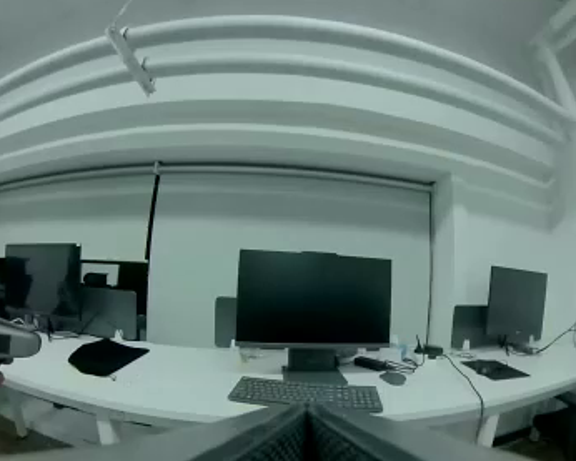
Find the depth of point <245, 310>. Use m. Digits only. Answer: 0.80
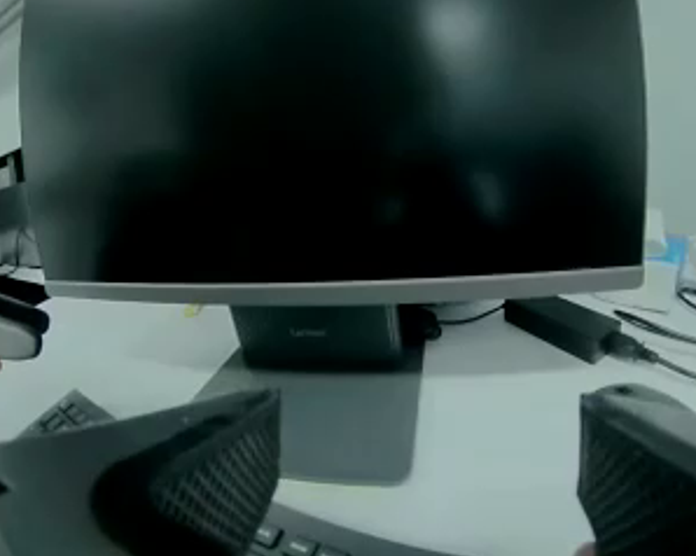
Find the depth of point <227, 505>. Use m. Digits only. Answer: 0.07
